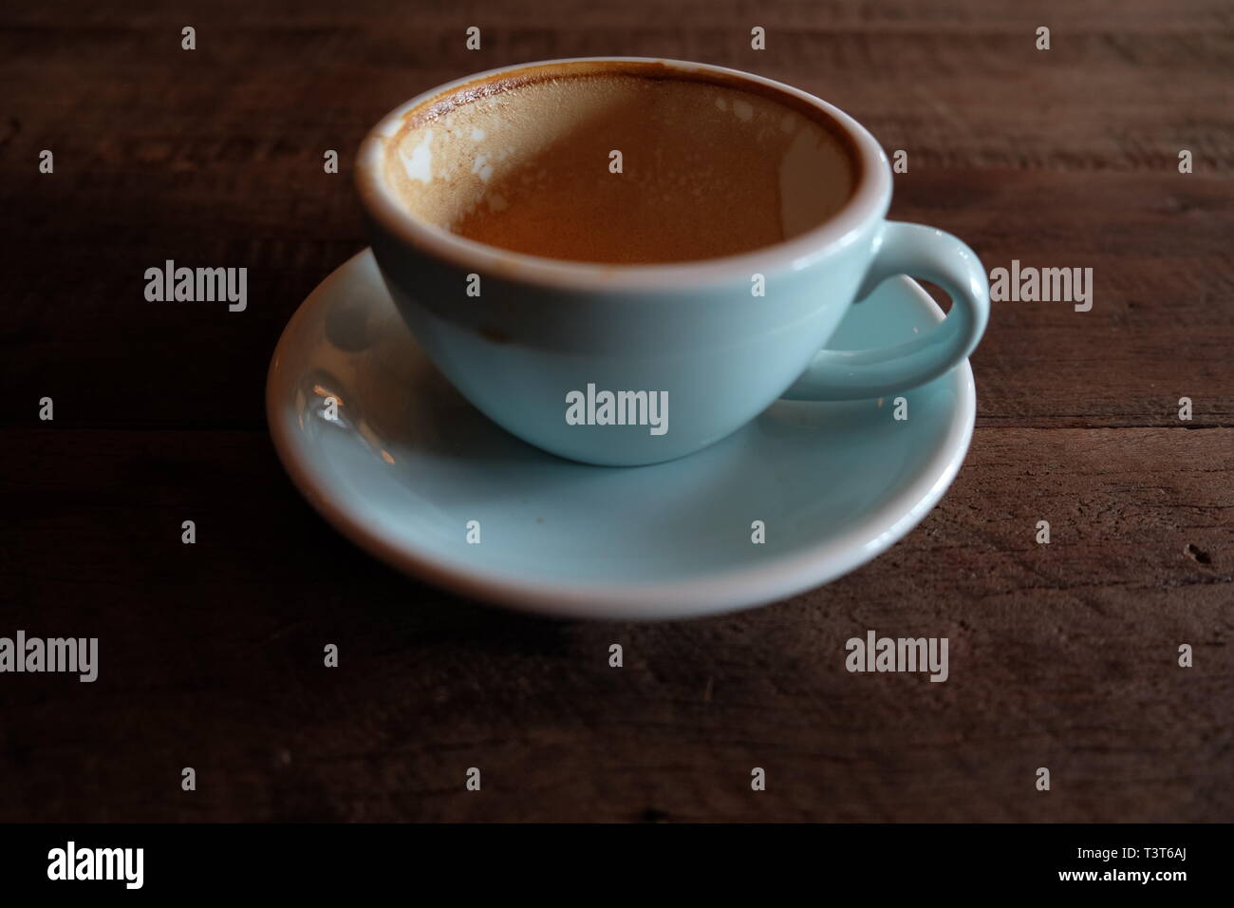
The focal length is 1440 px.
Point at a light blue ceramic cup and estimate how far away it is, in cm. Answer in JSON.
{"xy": [663, 314], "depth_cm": 25.8}
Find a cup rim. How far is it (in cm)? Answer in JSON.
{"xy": [625, 274], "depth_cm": 25.5}
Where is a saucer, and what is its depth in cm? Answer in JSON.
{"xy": [592, 512], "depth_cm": 29.1}
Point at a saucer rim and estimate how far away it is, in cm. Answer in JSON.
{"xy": [636, 593], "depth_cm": 25.8}
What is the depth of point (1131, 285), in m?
0.384
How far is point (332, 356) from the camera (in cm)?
32.2
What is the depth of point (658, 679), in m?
0.273
